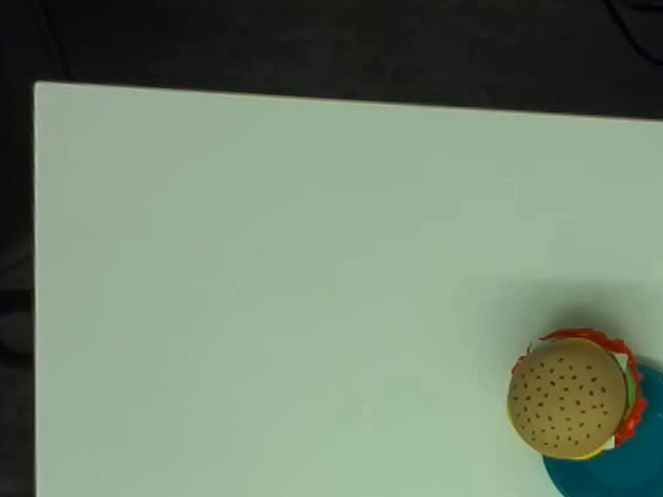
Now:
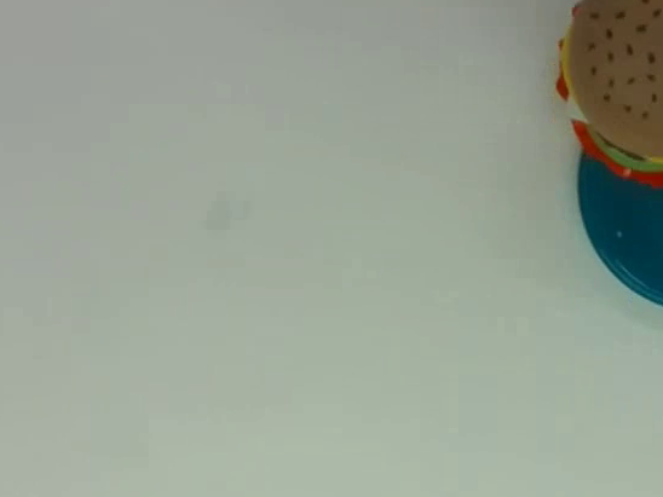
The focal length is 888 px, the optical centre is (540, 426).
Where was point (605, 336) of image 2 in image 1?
out of view
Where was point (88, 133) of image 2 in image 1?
[258, 486]
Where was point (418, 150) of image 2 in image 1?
[446, 458]
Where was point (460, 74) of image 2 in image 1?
[460, 410]
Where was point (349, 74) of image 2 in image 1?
[397, 423]
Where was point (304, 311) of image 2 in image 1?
out of view
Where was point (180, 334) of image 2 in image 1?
out of view
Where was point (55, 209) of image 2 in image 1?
out of view
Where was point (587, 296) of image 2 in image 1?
out of view
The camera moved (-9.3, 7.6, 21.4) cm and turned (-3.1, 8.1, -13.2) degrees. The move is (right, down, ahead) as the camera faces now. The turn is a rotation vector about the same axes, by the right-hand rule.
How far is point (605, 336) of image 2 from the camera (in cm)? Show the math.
Same point in image 1: out of view, so can't triangulate
Estimated depth: about 35.6 cm
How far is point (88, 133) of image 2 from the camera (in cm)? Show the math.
Same point in image 1: (258, 486)
Lens distortion: small
Corrected for the turn = (258, 486) rotated by (3.1, -8.1, 13.2) degrees = (112, 356)
Disparity in y = 356 - 133 = 223 px
Pixels from centre = 356 - 426 = -70 px
Depth = (focal length * move down - pixels from centre * move ahead) / disparity = (888 * 7.6 - (-70) * 21.4) / 223 = (6748.8 - (-1498)) / 223 = 8246.8 / 223 = 37.0 cm
